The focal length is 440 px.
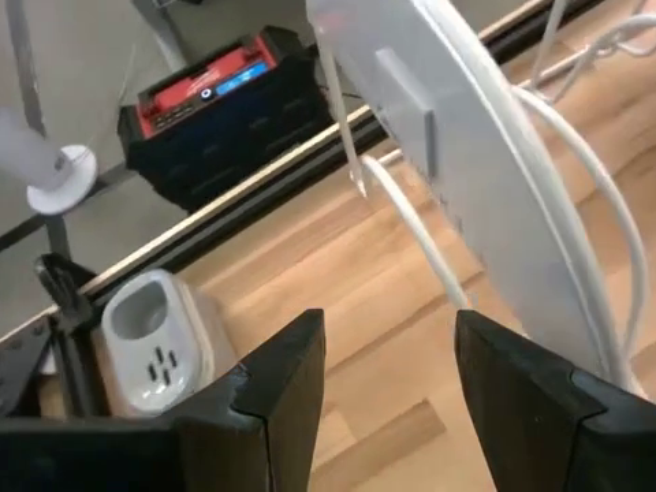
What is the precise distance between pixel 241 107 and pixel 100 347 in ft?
2.93

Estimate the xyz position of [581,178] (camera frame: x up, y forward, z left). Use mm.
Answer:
(47, 300, -177)

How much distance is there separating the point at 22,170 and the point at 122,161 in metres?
0.31

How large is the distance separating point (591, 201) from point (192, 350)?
27.9 cm

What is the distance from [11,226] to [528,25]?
1.93m

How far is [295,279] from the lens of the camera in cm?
33.4

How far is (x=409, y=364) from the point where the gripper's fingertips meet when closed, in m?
0.19

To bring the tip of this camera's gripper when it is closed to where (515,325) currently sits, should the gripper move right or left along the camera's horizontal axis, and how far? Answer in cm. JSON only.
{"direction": "right", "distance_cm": 10.5}

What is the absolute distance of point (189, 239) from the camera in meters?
0.36

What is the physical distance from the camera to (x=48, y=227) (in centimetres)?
165.8

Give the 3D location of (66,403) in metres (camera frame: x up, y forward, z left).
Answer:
(-0.111, 0.316, 0.183)

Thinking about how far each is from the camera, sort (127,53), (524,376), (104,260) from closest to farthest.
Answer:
(524,376), (104,260), (127,53)

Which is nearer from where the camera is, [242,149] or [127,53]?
[242,149]

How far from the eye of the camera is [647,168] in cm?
28.9

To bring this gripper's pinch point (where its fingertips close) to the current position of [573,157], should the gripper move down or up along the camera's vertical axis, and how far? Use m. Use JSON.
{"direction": "up", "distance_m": 0.083}

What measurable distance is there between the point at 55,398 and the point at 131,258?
0.384 feet

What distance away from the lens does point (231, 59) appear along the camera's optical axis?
1131 mm

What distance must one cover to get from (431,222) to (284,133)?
100.5 cm

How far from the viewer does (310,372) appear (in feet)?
0.27

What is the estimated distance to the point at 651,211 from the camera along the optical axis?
278 mm

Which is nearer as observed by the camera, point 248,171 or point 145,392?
point 145,392

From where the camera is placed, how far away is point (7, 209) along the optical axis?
1.76 meters

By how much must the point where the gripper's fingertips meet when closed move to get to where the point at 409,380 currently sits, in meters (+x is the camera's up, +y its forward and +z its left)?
(-0.067, 0.173, -0.037)

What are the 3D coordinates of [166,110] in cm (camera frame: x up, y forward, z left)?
(33.9, 112.8, 40.3)

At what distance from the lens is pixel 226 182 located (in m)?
1.31

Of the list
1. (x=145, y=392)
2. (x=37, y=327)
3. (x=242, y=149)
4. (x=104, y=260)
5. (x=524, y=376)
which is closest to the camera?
(x=524, y=376)

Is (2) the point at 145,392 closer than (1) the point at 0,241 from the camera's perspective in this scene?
Yes
